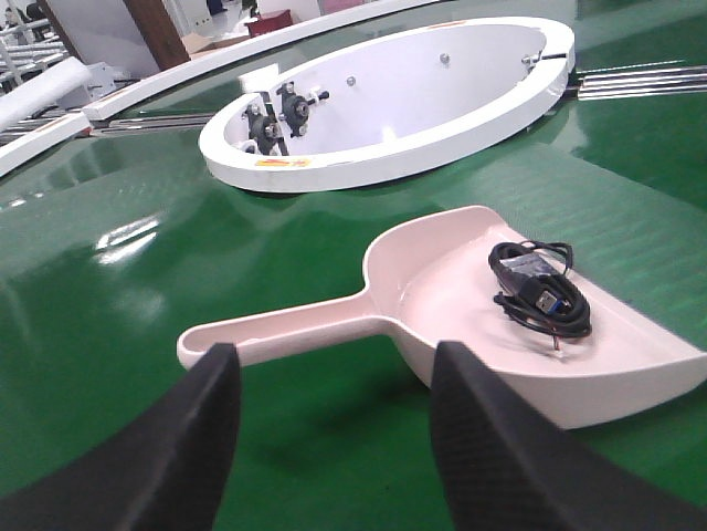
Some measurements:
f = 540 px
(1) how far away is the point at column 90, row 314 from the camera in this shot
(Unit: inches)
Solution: About 22.0in from the camera.
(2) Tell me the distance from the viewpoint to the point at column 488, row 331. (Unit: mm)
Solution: Roughly 392mm.
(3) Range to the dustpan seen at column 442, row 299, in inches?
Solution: The camera is 17.1in from the dustpan seen at column 442, row 299.
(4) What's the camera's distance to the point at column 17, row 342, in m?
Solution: Somewhere near 0.549m.
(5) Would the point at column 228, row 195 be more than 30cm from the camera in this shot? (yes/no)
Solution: Yes
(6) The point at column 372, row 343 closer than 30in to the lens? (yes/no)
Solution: Yes
